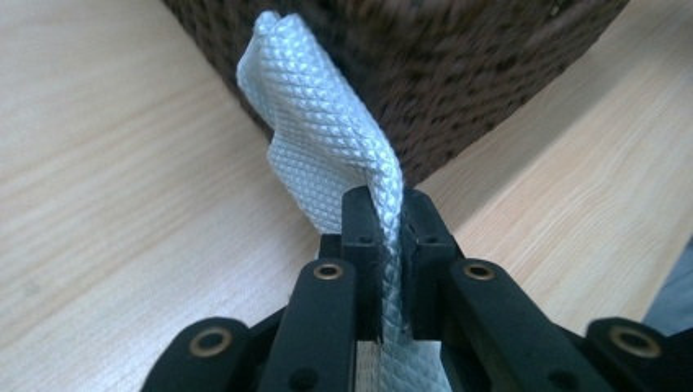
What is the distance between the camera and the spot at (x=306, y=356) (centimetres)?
Roughly 5.2 centimetres from the viewpoint.
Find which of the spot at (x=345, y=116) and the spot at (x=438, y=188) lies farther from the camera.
The more distant is the spot at (x=438, y=188).
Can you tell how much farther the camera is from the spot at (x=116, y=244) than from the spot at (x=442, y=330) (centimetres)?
Approximately 8.7 centimetres.
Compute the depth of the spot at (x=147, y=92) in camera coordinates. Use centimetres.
About 20.9 centimetres from the camera.
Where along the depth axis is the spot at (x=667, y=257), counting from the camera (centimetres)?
Roughly 19.9 centimetres.
